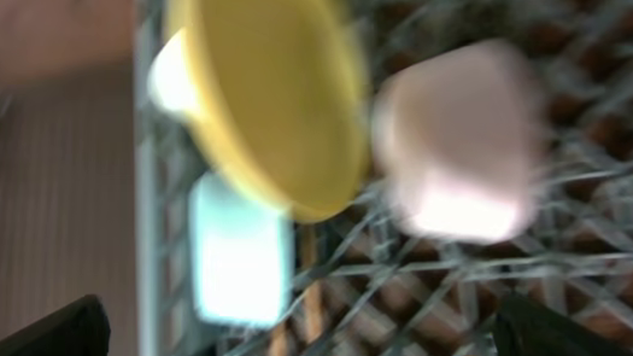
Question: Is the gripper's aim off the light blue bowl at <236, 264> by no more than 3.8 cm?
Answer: No.

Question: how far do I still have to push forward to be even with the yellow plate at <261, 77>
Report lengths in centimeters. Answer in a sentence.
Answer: To be level with the yellow plate at <261, 77>, the gripper must still advance 14.3 cm.

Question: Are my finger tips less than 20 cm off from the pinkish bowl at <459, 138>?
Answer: Yes.

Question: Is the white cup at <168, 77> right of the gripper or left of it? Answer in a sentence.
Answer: To bring the tool in line with the white cup at <168, 77>, nudge it left.

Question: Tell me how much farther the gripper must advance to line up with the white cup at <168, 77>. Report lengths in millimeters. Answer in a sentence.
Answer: Projected onto the approach axis, the distance from the fingertips to the white cup at <168, 77> comes to 211 mm.

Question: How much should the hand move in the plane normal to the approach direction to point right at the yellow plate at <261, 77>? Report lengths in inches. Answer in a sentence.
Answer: Aligning the claw with the yellow plate at <261, 77> in the end effector's frame takes 0.7 in left and 1.4 in up.

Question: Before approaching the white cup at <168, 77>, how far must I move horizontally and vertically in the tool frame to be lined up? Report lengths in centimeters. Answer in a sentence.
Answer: Aligning the claw with the white cup at <168, 77> in the gripper's own frame takes 9.0 cm left and 2.5 cm up.

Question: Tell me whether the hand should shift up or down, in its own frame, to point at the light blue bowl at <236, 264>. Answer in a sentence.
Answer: In gripper coordinates, the vertical direction toward the light blue bowl at <236, 264> is down.

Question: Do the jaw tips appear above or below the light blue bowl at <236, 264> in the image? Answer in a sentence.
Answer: In the image, the jaw tips are below the light blue bowl at <236, 264>.

